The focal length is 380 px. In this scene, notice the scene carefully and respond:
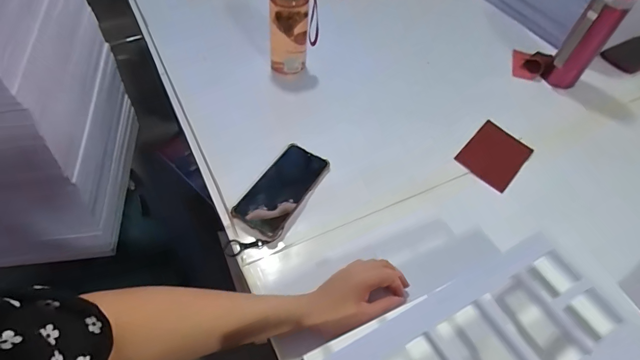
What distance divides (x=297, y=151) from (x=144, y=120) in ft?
4.150

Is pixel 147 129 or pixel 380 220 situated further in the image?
pixel 147 129

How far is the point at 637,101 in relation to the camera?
0.819m

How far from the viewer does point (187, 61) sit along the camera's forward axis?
3.801 ft

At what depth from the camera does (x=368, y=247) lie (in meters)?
0.558

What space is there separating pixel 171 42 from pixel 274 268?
2.759 feet

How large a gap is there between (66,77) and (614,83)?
1.138 metres

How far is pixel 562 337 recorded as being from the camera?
41.5 cm

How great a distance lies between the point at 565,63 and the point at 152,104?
4.754 feet

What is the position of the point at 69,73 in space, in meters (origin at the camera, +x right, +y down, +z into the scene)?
(-0.466, -0.198, 0.708)

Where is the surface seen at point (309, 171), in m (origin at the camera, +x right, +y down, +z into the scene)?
(-0.018, -0.014, 0.614)

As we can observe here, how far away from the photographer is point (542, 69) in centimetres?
83.1

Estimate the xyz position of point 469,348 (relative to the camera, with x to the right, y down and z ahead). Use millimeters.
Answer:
(158, 178, 401)

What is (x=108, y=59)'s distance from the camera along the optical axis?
758 millimetres

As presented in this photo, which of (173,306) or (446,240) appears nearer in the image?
(173,306)

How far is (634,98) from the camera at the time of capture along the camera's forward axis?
2.711ft

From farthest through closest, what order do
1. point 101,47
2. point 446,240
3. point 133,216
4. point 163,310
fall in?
point 133,216
point 101,47
point 446,240
point 163,310

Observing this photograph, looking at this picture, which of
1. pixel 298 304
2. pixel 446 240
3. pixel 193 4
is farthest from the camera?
pixel 193 4

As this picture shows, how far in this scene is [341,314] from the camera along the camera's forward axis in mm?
445

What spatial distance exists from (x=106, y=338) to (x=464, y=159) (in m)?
0.592

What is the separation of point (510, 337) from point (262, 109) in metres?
1.069

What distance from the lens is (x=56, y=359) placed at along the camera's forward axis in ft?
0.849

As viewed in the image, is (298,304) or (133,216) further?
(133,216)
